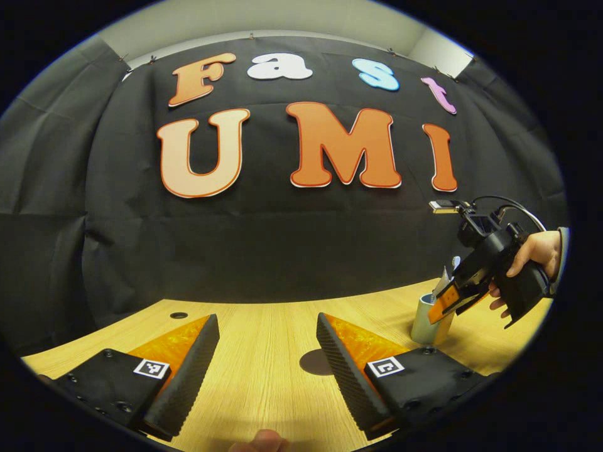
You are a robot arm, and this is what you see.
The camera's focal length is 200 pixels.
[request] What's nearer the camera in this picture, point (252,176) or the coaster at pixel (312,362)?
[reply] the coaster at pixel (312,362)
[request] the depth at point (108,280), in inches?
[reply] 15.5 in
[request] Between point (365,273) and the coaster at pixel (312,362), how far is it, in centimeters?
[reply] 40.4 cm
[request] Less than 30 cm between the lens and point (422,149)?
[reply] no
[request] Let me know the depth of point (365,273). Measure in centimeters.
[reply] 62.1 cm
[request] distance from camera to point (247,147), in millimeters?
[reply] 539 mm
